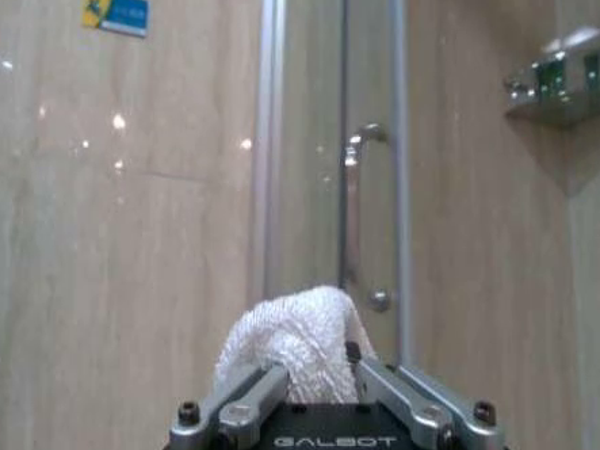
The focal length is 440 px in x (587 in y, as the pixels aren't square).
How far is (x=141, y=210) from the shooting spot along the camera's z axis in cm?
79.4

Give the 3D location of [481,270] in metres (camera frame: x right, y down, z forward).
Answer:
(0.414, 0.077, 1.009)

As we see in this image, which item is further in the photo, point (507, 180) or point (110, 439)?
point (507, 180)

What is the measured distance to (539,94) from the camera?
1066 millimetres

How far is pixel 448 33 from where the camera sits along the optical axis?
107.2 centimetres

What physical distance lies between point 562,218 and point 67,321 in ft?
3.652

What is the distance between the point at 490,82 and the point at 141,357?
92.8 centimetres

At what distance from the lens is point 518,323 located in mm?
1018

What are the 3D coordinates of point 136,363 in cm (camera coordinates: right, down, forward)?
(-28.2, 17.8, 75.9)

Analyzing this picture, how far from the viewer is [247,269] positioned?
32.48 inches

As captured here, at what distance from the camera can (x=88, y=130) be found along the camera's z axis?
785mm

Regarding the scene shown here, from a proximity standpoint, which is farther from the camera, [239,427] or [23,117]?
[23,117]

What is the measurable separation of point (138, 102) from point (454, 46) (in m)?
0.743

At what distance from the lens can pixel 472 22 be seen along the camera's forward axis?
1.097m

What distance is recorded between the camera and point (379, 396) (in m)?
0.152

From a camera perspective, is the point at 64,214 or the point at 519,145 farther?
the point at 519,145

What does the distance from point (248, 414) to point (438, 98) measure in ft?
3.300

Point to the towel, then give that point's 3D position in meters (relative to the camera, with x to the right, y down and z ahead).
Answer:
(297, 342), at (-0.001, 0.034, 0.171)
